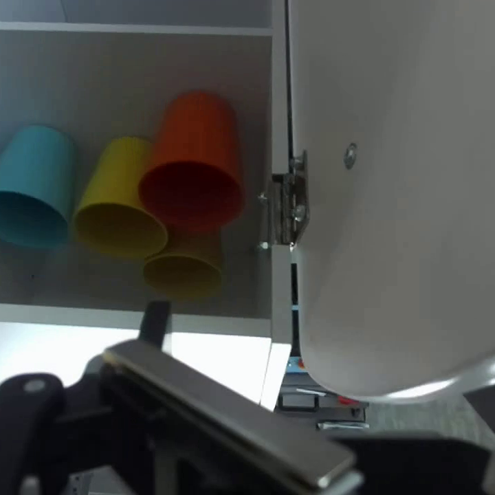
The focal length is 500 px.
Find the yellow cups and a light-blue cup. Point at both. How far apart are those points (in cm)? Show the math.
Yellow cups: at (118, 179), depth: about 39.9 cm
Light-blue cup: at (29, 172), depth: about 39.4 cm
Difference in the image plane: about 6.9 cm
Depth difference = 39.9 - 39.4 = 0.5 cm
Total distance = sqrt(difference in the image plane^2 + depth difference^2) = sqrt(6.9^2 + 0.5^2) = 6.9 cm
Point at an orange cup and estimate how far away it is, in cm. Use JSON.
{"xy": [196, 130], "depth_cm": 35.9}
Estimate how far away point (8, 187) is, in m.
0.382
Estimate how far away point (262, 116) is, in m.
0.398
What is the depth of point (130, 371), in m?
0.107
